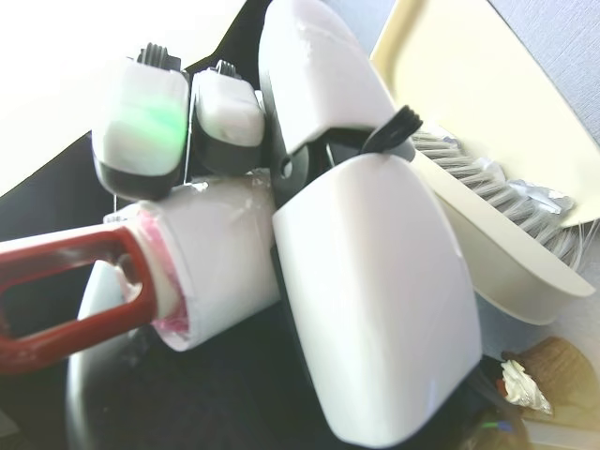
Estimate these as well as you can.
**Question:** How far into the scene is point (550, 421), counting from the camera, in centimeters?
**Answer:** Estimated at 27 cm.

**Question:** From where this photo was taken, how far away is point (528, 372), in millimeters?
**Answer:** The depth is 273 mm.

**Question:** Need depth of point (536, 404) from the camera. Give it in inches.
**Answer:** That's 11 in.

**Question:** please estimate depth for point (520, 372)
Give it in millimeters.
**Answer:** 278 mm.

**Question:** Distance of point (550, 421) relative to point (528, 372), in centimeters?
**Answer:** Estimated: 5 cm.

